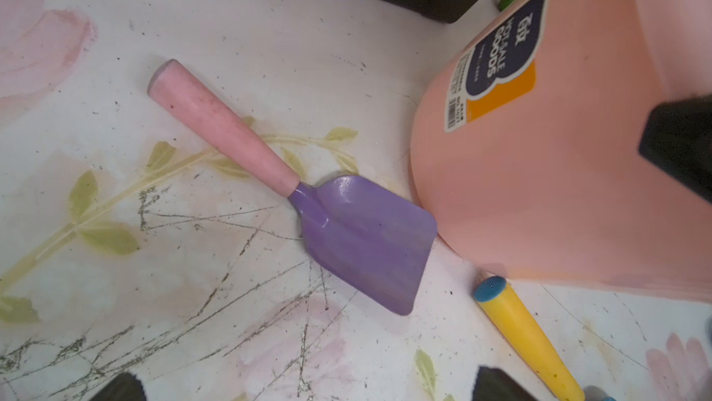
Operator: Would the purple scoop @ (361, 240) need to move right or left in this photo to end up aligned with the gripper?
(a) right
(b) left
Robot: b
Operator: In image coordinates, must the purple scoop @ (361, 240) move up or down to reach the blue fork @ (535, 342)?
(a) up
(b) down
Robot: b
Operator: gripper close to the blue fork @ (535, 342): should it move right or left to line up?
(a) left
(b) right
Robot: b
